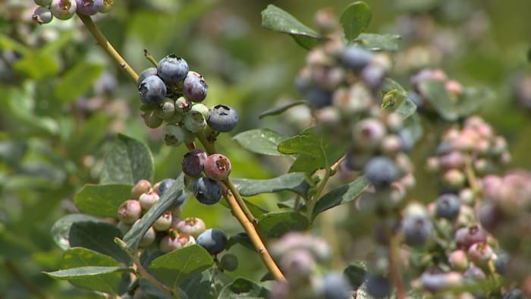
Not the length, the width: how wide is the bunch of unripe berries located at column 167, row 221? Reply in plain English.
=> Roughly 3.6 cm.
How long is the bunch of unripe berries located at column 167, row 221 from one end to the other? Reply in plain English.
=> Probably 6.2 cm.
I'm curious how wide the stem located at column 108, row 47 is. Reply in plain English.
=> That'd be about 0.4 cm.
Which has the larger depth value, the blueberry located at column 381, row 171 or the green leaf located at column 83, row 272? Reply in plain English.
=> Farther: the green leaf
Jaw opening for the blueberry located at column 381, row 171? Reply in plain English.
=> 1.4 cm or so.
